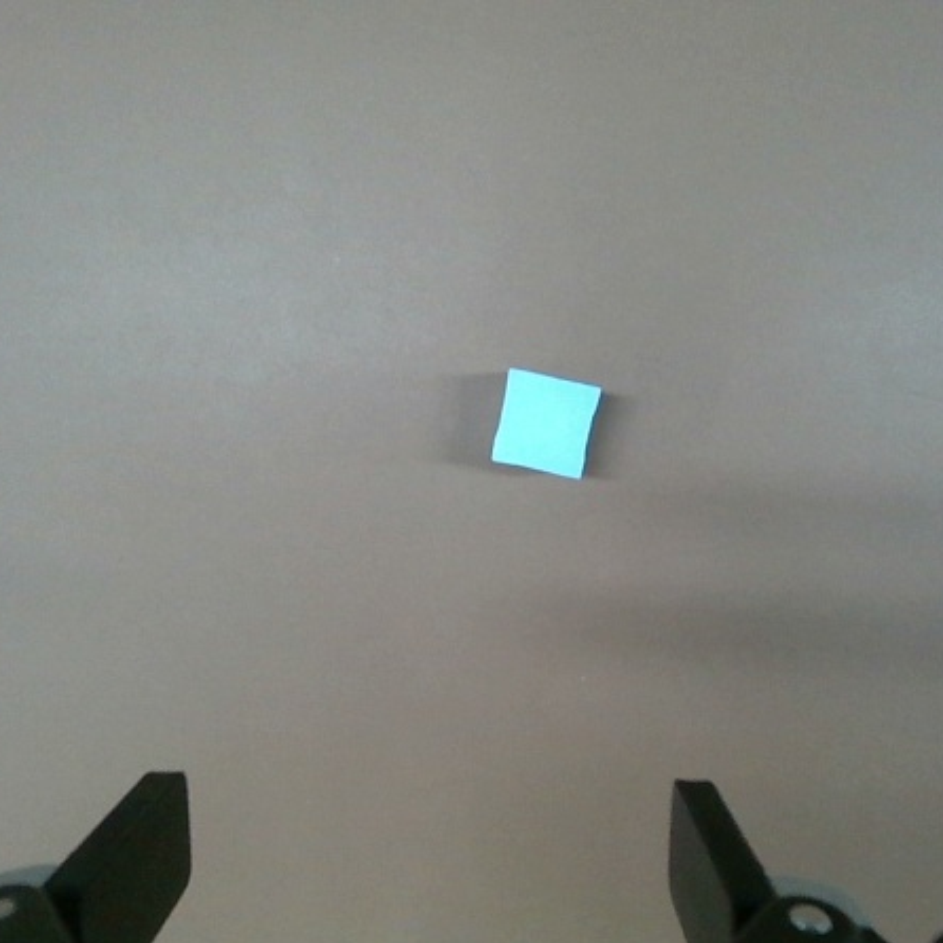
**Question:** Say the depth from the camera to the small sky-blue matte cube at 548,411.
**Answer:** 0.52 m

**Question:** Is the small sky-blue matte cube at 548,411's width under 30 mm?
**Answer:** Nope

